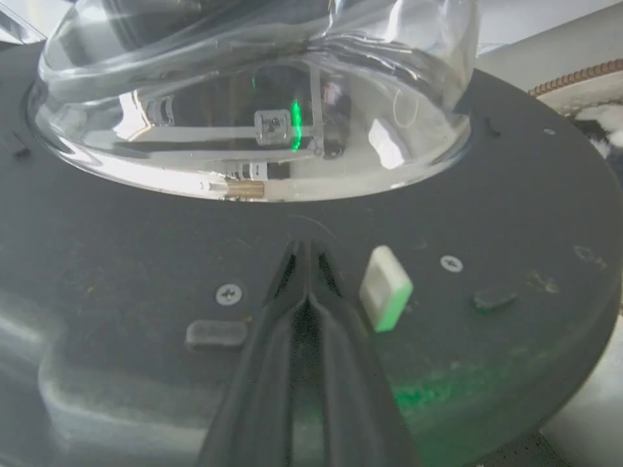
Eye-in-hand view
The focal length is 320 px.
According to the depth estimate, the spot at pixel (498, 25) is 42.5 centimetres from the camera.
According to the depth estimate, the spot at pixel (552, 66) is 48.6 centimetres from the camera.
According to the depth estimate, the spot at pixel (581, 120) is 37.5 centimetres from the camera.
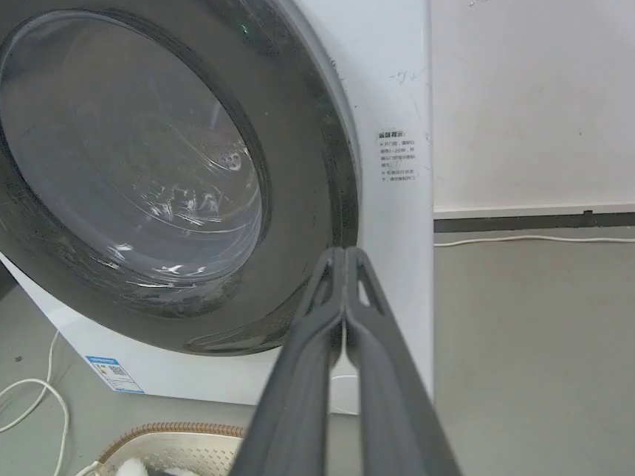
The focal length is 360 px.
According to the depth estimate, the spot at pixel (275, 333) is 40.9 centimetres from the camera.
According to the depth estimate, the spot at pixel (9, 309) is 108.0 centimetres from the camera.
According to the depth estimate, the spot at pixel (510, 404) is 57.1 centimetres from the camera.
